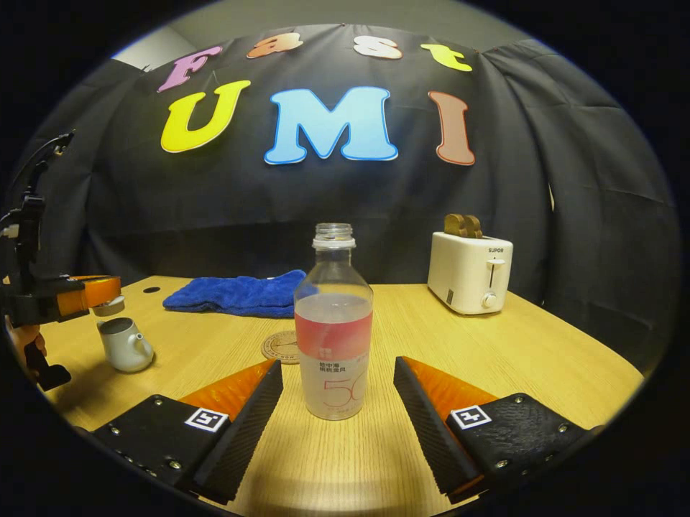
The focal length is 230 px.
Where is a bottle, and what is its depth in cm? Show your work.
Position in the image: (333, 295)
Edge pixels: (295, 321), (371, 321)
Size in the image = 371 − 295 = 76 px
Physical size ≈ 5.0 cm
Distance = focal length × physical size ÷ size in the image = 230 × 5.0 ÷ 76 = 15.1 cm
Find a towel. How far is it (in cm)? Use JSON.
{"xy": [244, 295], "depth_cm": 44.7}
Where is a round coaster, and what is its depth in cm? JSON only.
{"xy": [279, 347], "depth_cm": 30.3}
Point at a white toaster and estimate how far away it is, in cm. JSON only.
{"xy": [470, 261], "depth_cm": 35.3}
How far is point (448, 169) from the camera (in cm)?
53.7
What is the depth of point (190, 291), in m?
0.45
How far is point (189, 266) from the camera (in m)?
0.64
